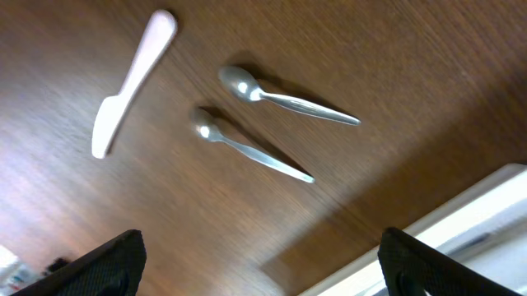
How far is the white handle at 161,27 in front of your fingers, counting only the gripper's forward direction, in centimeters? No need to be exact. 18 centimeters
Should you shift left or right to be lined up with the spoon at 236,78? left
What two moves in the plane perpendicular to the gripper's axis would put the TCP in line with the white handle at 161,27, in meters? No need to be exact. left by 0.09 meters; up by 0.07 meters
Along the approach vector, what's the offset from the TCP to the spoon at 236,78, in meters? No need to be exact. 0.17 meters
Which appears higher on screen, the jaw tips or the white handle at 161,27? the white handle at 161,27
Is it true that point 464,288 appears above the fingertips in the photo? no
